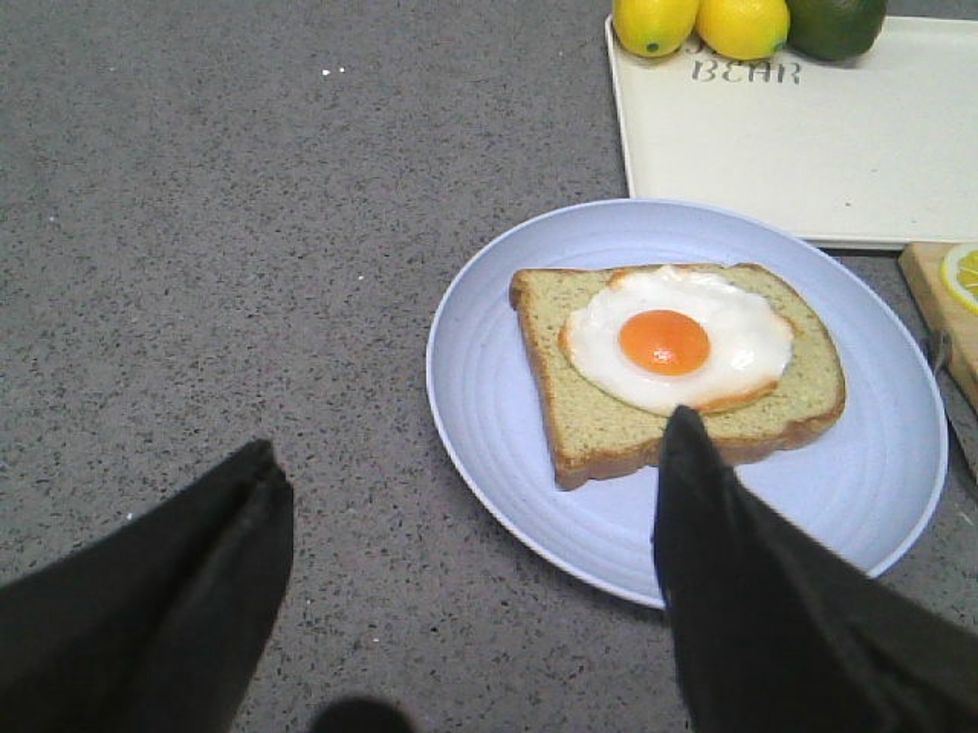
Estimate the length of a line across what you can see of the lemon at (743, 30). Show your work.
True span ≈ 6.2 cm
Edges: (697, 30), (787, 30)
Span in the image = 787 - 697 = 90 px
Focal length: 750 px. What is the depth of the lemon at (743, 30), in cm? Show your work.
Distance = focal length · true span / span in the image = 750 · 6.2 / 90 = 51.7 cm
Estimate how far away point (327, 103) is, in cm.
51.5
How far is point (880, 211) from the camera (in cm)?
45.3
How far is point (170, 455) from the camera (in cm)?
33.2
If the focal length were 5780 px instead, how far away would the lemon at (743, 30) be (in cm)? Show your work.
Distance = focal length · true span / span in the image = 5780 · 6.2 / 90 = 398.2 cm
